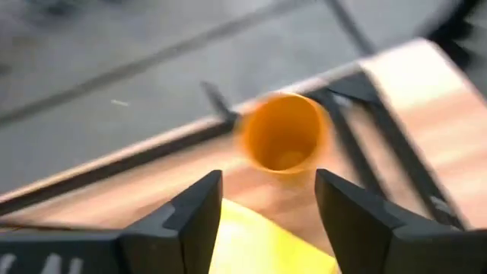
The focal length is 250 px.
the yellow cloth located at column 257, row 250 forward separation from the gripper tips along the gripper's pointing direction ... 132 mm.
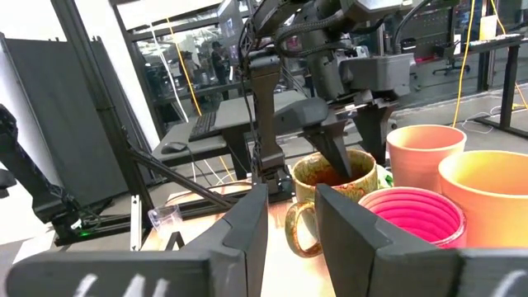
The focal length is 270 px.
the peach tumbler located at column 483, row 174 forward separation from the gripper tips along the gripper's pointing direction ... 147 mm.
